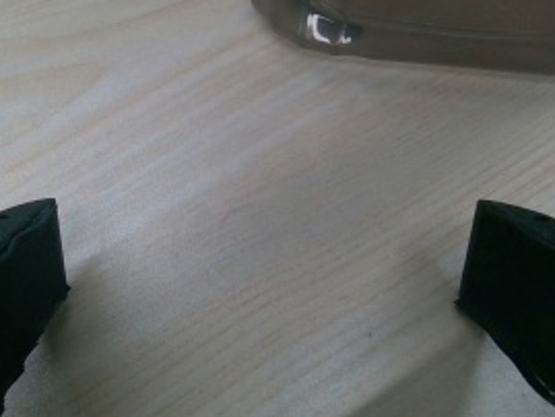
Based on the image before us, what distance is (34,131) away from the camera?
0.12 meters

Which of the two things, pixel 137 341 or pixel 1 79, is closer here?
pixel 137 341

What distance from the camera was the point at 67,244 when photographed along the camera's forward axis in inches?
4.08

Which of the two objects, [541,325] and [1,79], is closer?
[541,325]

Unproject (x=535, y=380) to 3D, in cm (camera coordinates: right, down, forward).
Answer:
(4.2, 2.8, 8.0)

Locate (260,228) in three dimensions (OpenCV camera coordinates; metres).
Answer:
(-0.004, 0.005, 0.111)

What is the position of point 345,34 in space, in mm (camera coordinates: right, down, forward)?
(20, -53, 138)

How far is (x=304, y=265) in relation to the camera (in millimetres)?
108

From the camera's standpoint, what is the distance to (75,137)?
0.12m

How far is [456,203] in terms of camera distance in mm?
119

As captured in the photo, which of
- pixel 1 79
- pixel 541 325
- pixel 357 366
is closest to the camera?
pixel 541 325

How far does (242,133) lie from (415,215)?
4.9cm

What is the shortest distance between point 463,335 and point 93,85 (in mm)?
115

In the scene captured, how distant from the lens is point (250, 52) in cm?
13.3

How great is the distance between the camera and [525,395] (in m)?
0.10

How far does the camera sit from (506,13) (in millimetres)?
147

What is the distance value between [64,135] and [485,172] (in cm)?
11.3

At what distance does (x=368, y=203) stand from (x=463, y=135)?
35 millimetres

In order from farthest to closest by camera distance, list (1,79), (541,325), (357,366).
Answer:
(1,79)
(357,366)
(541,325)

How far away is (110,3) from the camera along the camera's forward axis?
0.14 metres

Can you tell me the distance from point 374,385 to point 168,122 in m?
0.08

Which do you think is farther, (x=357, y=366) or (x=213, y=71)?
(x=213, y=71)

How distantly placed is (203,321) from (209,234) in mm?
21
